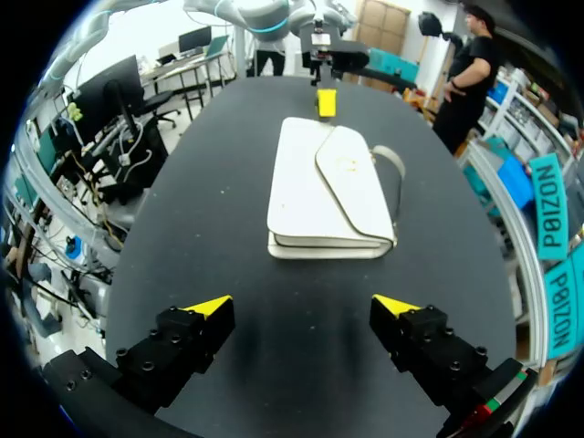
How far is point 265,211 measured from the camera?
245mm

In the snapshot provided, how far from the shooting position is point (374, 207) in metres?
0.20

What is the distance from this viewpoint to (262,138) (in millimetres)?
332

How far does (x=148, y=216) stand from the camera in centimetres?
22.4

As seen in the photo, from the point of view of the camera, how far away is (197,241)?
214mm

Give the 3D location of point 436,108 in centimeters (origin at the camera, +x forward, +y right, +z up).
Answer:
(219.5, 225.4, 199.5)

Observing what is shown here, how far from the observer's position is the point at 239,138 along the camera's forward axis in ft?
1.08

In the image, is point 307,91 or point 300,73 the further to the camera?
point 300,73

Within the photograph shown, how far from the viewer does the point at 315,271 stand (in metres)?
0.21

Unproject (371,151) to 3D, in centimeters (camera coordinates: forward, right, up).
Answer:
(33.5, 13.4, 14.4)

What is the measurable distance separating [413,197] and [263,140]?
0.28 m

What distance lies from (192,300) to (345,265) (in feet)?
0.58

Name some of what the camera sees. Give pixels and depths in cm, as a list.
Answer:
- bag (328, 196): 19.6 cm

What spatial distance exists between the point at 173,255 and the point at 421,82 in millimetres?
3851

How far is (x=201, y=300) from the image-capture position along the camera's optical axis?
17.8 centimetres

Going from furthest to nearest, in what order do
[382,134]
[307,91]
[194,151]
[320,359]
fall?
[307,91] > [382,134] > [194,151] > [320,359]

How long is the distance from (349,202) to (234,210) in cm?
14.6
